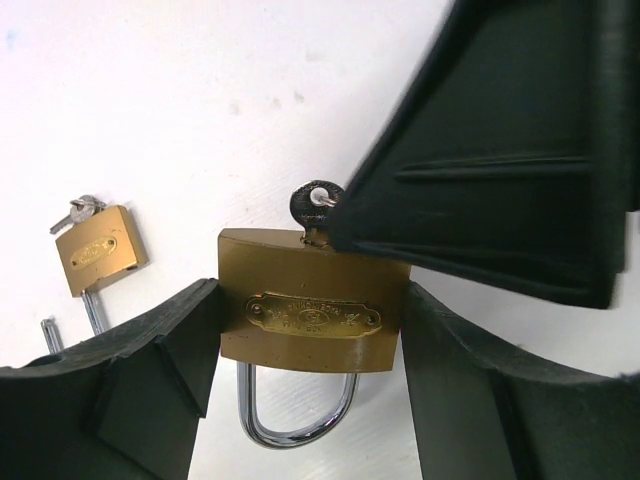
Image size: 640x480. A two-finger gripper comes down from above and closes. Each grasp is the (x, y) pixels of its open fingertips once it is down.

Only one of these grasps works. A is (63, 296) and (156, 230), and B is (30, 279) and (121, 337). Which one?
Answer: A

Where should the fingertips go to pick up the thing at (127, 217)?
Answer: [[61, 222], [151, 281]]

